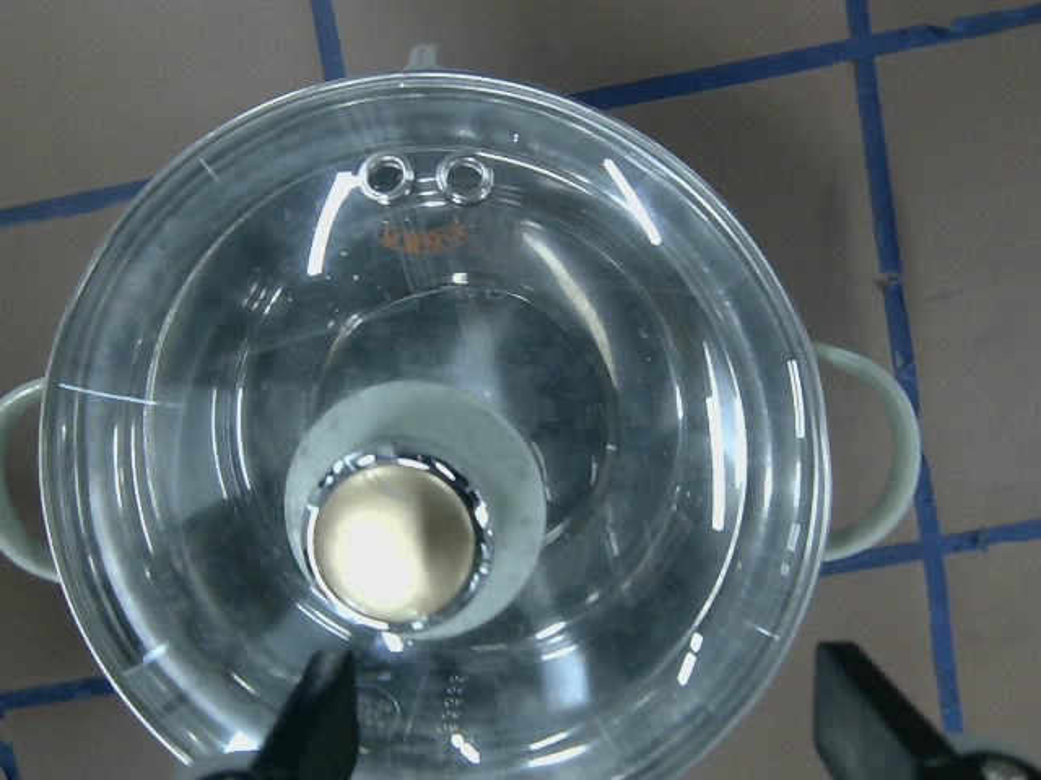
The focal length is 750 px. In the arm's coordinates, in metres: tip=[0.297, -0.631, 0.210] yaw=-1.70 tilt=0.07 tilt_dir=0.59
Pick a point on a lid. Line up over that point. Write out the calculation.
Lid: at (431, 325)
Spot straight below the gripper: (571, 509)
Offset right in the image ≈ -0.059 m
Offset up in the image ≈ 0.081 m
Image right, in the arm's axes = (cos(yaw), sin(yaw)) = (cos(-1.70), sin(-1.70)) = (-0.129, -0.992)
Image up, in the arm's axes = (-sin(yaw), cos(yaw)) = (0.992, -0.129)
Move = offset right × image right + offset up × image up = -0.059 × (-0.129, -0.992) + 0.081 × (0.992, -0.129) = (0.088, 0.048) m
Goal = tip + move = (0.297, -0.631) + (0.088, 0.048) = (0.385, -0.583) m
Distance to move = √(0.088² + 0.048²) = 0.100 m
Lined up to begin with (within 0.02 m)? 0.100 ≥ 0.02, so no
